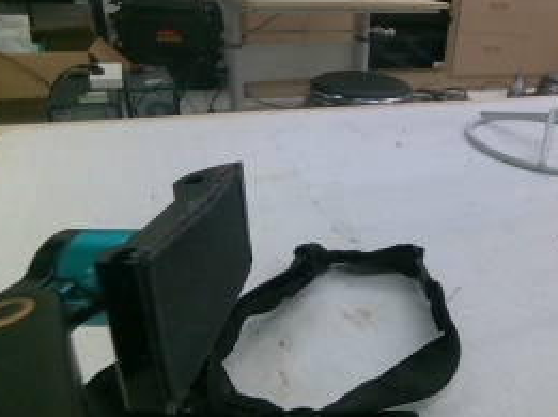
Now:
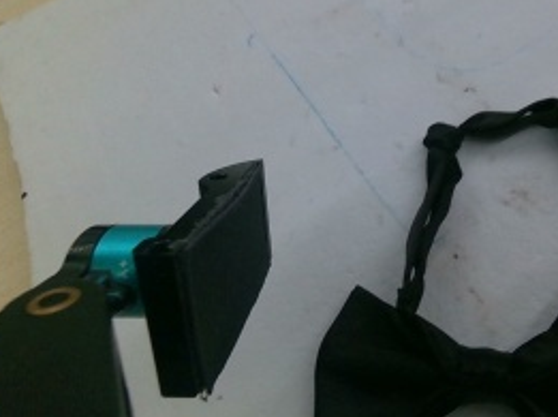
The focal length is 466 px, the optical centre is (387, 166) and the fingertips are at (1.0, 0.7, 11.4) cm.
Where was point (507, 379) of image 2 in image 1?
out of view
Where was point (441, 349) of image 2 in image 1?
[219, 390]
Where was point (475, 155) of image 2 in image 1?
[337, 279]
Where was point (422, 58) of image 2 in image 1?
[326, 215]
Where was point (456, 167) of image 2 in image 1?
[311, 270]
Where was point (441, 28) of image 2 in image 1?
[351, 202]
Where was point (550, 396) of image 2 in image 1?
out of view
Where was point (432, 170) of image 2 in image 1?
[292, 266]
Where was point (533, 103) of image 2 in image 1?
[395, 246]
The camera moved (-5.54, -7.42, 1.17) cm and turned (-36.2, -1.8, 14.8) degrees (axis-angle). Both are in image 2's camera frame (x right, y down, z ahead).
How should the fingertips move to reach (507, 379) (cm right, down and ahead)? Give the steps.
Same point in image 1: out of view, so can't triangulate
Depth by eye: about 13.6 cm
Right of the camera = (x - centre x) * depth / focal length = (507 - 387) * 13.6 / 466 = 3.5 cm
Down from the camera = (y - centre y) * depth / focal length = (379 - 166) * 13.6 / 466 = 6.2 cm
Offset = (right, down, depth) - fingertips = (3.5, 6.2, 13.6) - (1.0, 0.7, 11.4) = (2.5, 5.5, 2.2) cm
Between the fingers? no
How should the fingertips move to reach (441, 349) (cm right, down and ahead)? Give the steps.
Same point in image 1: (219, 390)
Lens distortion: small
With the camera's turn undone = (219, 390) rotated by (36.2, 1.8, -14.8) degrees = (271, 111)
Parallax in y = 111 - 349 = -238 px
Pixels from centre = 111 - 166 = -55 px
Depth = (focal length * move down - pixels from centre * move ahead) / parallax = (466 * (-7.42) - (-55) * 1.17) / (-238) = (-3457.72 - (-64.35)) / (-238) = -3393.37 / (-238) = 14.3 cm
Right of the camera = (x - centre x) * depth / focal length = (441 - 387) * 14.3 / 466 = 1.7 cm
Down from the camera = (y - centre y) * depth / focal length = (349 - 166) * 14.3 / 466 = 5.6 cm
Offset = (right, down, depth) - fingertips = (1.7, 5.6, 14.3) - (1.0, 0.7, 11.4) = (0.7, 4.9, 2.9) cm
Between the fingers? no
